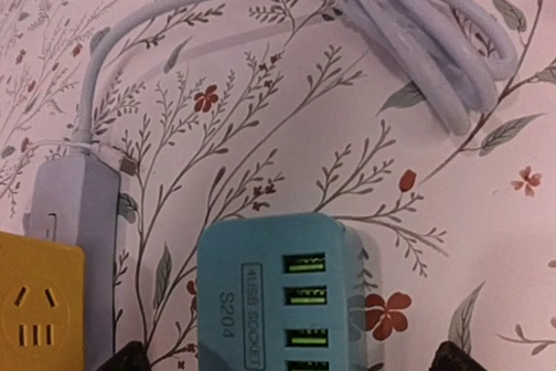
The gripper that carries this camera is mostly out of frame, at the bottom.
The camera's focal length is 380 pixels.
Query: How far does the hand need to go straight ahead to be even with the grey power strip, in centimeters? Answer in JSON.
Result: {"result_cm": 7}
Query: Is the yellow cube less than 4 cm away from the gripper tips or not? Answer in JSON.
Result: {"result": false}
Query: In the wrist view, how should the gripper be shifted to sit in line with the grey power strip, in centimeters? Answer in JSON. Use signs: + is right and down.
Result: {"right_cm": -10, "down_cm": -2}
